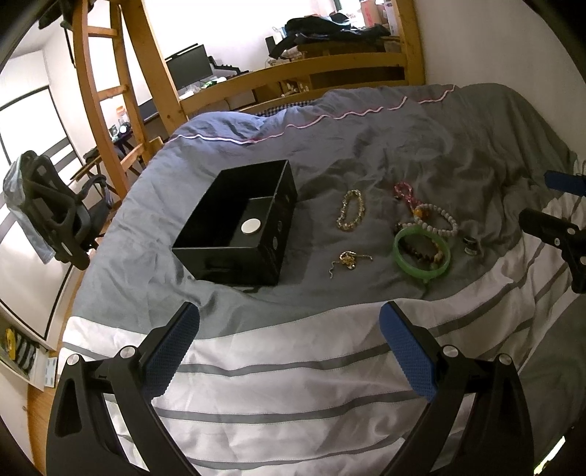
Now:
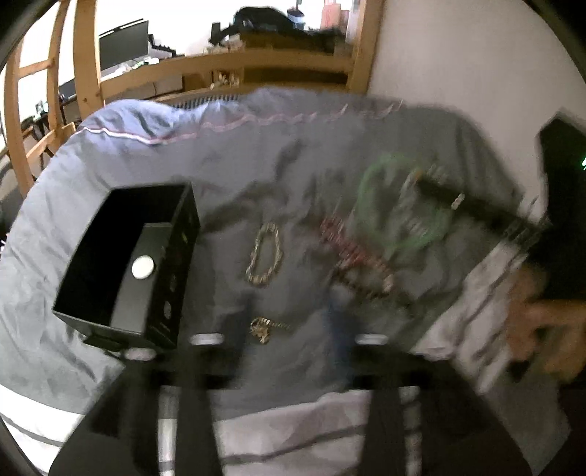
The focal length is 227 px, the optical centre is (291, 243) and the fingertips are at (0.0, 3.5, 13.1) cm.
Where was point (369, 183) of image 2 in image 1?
[432, 154]
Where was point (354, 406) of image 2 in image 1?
[424, 307]
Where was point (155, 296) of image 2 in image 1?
[266, 229]
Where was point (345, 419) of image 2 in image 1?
[416, 319]
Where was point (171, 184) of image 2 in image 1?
[272, 161]
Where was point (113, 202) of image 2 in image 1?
[222, 178]
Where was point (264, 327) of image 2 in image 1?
[351, 257]
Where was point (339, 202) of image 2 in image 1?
[407, 170]
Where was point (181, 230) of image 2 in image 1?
[284, 192]
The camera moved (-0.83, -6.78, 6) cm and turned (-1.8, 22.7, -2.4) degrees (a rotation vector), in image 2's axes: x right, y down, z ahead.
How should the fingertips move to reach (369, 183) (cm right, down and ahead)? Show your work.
Match in image 1: (432, 154)
Lens distortion: too large to triangulate
Depth ≈ 32.0 cm
Right of the camera ≈ 11.9 cm
Down from the camera ≈ -9.0 cm
From the fingertips = (right, down, depth) - fingertips = (11.9, -9.0, 32.0) - (0.0, 3.5, 13.1) = (11.9, -12.5, 18.9) cm
Between the fingers? no
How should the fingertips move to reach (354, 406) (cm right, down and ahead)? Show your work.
Match in image 1: (424, 307)
Lens distortion: too large to triangulate
Depth ≈ 13.1 cm
Right of the camera ≈ 4.7 cm
Down from the camera ≈ 12.1 cm
From the fingertips = (right, down, depth) - fingertips = (4.7, 12.1, 13.1) - (0.0, 3.5, 13.1) = (4.7, 8.6, 0.0) cm
Between the fingers? no
